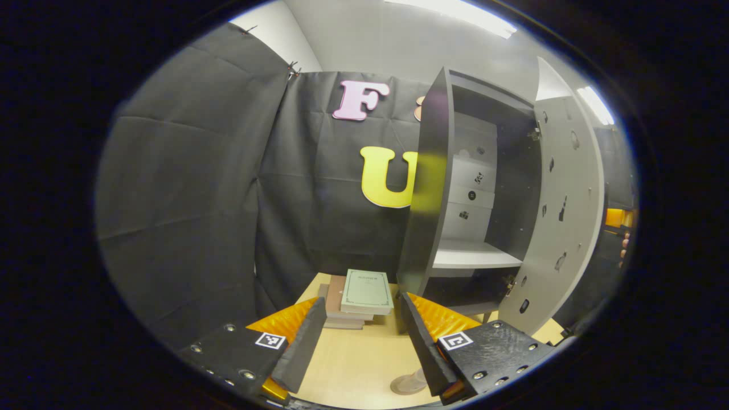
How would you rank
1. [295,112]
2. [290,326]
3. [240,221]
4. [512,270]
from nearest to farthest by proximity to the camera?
1. [290,326]
2. [512,270]
3. [240,221]
4. [295,112]

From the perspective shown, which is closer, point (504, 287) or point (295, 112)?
point (504, 287)

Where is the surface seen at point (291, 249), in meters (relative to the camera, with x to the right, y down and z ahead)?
(-0.381, 0.249, 0.875)

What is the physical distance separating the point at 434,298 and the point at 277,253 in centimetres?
77.7

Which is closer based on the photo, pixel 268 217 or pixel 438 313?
pixel 438 313

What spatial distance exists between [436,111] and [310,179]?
66.3cm

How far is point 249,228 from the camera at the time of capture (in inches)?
29.57

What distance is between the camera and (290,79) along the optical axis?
820mm

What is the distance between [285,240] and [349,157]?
582 mm

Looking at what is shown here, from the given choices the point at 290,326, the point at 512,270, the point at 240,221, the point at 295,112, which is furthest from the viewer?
the point at 295,112

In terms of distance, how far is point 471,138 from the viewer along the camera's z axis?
2.145 ft

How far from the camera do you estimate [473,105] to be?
0.484m

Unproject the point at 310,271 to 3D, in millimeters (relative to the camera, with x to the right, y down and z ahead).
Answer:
(-294, 405, 913)

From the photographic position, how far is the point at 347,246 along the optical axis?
35.32 inches

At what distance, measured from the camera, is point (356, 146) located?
2.858 ft

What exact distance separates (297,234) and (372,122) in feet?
2.540

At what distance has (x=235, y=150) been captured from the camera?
2.062 feet

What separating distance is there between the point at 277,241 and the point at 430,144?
85.3 centimetres

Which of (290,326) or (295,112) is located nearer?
(290,326)

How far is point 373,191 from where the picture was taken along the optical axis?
0.862 meters

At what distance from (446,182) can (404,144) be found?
575 millimetres

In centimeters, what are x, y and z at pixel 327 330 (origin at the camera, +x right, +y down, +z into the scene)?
(-12.6, 48.5, 48.4)

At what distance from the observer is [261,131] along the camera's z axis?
0.748 m
